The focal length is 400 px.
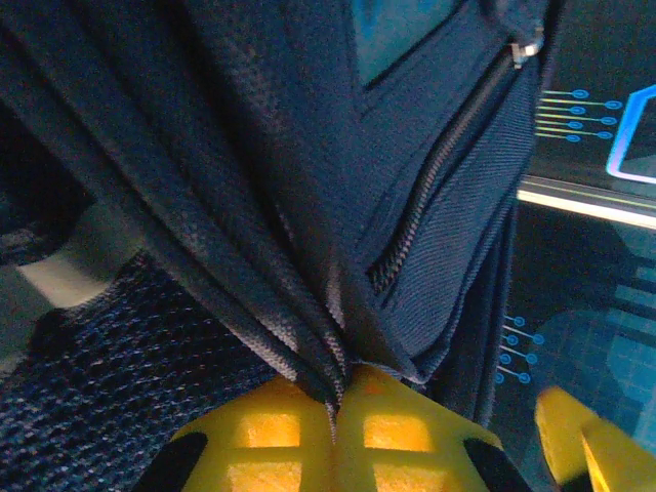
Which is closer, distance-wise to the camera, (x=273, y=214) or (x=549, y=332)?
(x=273, y=214)

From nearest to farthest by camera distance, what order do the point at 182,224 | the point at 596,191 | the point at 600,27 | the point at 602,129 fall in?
the point at 182,224 < the point at 600,27 < the point at 602,129 < the point at 596,191

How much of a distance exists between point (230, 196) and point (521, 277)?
0.801 m

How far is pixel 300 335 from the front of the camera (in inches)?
2.84

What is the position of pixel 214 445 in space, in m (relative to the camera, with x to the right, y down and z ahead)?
(-0.017, 0.030, 0.060)

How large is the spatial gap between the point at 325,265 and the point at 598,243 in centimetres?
81.3

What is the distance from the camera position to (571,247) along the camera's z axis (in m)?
0.740

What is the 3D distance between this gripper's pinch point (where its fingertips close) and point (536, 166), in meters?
0.768

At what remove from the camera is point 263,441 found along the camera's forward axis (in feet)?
0.237

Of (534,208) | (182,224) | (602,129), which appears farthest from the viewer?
(534,208)

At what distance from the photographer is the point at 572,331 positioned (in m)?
0.701

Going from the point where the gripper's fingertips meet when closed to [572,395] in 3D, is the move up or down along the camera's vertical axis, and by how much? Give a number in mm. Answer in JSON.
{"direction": "down", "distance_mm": 222}

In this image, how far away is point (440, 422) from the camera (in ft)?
0.218

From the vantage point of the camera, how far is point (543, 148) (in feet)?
2.192

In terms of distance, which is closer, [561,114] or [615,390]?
[561,114]

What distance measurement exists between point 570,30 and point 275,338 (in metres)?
0.512

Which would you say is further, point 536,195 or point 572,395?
point 536,195

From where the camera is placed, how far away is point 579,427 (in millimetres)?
275

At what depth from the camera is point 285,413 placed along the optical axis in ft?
0.231

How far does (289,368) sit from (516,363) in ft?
2.507

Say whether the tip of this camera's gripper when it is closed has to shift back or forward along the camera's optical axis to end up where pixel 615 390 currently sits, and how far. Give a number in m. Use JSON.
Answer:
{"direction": "forward", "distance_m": 0.558}

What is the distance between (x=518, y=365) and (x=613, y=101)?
457mm

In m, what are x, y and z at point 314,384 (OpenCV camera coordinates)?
(-0.003, 0.026, 0.074)

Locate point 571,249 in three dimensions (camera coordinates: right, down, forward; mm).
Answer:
(455, 8, 739)

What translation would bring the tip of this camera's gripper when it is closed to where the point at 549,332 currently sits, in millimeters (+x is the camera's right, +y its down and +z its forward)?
(400, 123, 622)

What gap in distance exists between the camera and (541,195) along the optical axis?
76.6 centimetres

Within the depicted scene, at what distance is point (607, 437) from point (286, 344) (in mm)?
231
